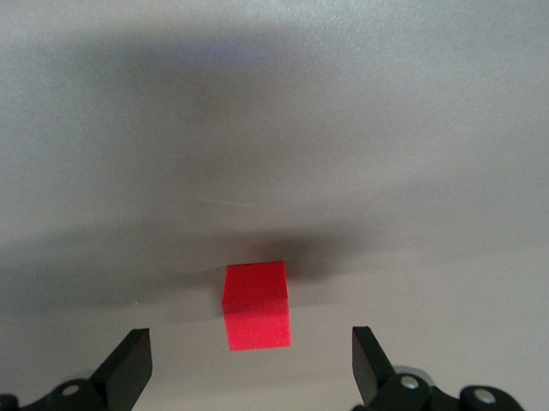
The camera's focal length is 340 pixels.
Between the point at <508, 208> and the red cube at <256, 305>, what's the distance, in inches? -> 6.1 in
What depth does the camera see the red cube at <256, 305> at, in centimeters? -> 17.7 cm
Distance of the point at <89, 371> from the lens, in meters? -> 0.240 m
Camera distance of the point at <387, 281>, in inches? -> 8.5 in
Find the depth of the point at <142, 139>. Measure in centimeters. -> 17.1 cm
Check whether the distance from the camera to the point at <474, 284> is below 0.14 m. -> no
